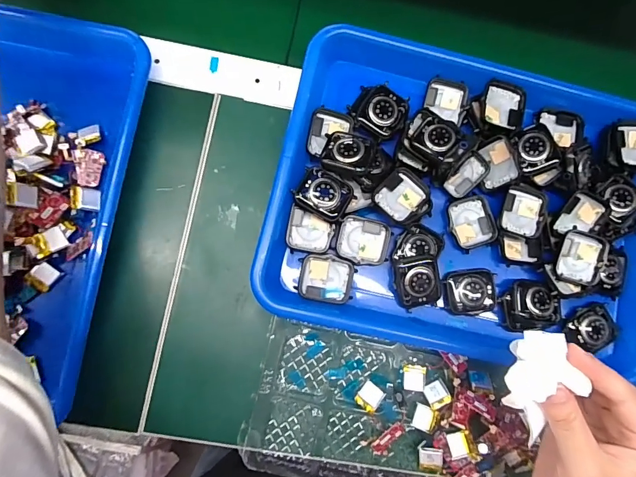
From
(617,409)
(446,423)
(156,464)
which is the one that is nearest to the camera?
(617,409)

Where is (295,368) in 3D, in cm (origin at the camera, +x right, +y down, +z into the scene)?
(-1.8, 10.9, 33.7)

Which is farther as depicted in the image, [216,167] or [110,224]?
[216,167]

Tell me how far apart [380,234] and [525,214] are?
12.7cm

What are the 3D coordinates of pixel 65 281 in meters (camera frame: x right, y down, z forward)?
(-0.203, 0.035, 0.342)

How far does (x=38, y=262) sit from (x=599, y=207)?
456mm

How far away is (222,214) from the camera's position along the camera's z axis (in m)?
0.354

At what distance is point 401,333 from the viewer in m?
0.331

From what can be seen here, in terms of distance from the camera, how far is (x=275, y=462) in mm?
325

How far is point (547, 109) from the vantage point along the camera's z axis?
1.158 ft

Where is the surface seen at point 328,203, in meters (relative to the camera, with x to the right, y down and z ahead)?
(0.009, -0.027, 0.320)

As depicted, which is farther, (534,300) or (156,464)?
(156,464)

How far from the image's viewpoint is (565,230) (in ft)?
1.081

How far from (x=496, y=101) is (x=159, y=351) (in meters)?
0.353

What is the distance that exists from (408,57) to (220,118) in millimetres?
172

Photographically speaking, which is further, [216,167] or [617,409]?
[216,167]

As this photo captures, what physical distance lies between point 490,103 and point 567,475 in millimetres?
280

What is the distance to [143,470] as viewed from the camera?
0.795 meters

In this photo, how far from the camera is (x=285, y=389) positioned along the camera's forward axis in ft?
1.092

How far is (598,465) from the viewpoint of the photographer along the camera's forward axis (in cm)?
21.7

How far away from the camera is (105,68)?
0.354 m

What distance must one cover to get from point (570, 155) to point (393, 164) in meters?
0.146

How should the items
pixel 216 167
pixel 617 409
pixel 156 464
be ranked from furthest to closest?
pixel 156 464 → pixel 216 167 → pixel 617 409
